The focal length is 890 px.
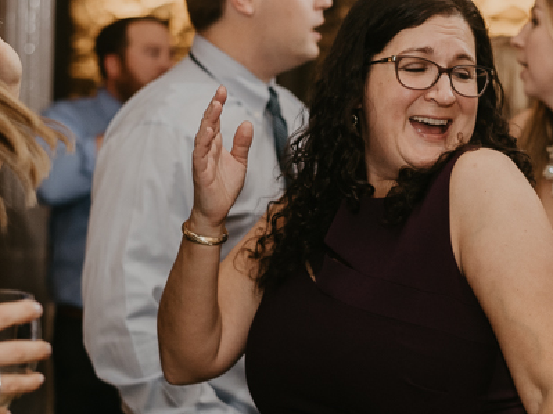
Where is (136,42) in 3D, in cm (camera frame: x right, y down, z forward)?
(-63, -75, 410)

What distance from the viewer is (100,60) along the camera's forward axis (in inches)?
165

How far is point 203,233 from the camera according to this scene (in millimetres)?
1553

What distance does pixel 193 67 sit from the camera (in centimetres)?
217

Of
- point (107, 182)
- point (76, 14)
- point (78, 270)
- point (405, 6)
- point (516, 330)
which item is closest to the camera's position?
point (516, 330)

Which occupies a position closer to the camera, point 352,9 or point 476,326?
point 476,326

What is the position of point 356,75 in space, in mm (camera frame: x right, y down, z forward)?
(150, -246, 1655)

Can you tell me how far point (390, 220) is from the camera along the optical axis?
148 cm

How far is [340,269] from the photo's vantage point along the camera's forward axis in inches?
59.5

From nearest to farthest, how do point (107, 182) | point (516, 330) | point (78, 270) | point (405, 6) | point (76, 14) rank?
point (516, 330) < point (405, 6) < point (107, 182) < point (78, 270) < point (76, 14)

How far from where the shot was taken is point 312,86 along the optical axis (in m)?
1.82

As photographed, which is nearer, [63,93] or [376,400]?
[376,400]

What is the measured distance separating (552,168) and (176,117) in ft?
3.02

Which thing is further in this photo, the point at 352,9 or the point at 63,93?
the point at 63,93

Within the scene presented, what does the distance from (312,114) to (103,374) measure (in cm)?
70

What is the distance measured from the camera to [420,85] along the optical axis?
5.20 ft

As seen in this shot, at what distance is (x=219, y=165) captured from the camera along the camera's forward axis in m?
1.56

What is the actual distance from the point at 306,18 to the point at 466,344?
1085mm

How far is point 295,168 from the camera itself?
2.08 meters

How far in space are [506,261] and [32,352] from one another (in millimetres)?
668

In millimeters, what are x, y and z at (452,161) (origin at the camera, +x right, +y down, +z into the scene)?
(290, -75, 1453)

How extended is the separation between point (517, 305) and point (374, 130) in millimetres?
484

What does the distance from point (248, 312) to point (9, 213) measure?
2151mm
